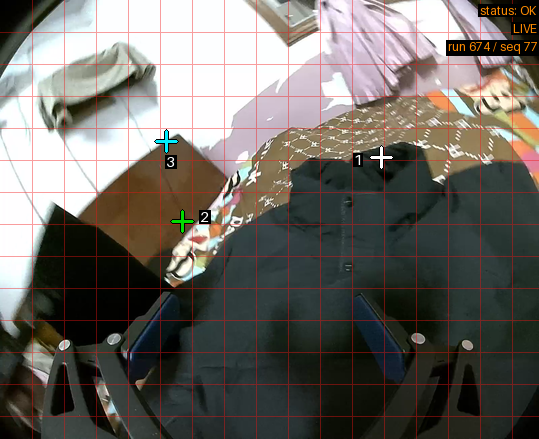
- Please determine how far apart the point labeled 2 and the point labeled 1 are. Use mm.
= 981
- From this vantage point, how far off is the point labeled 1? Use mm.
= 228
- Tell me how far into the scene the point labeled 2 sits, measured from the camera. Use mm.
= 1013
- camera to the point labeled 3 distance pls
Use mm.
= 1041
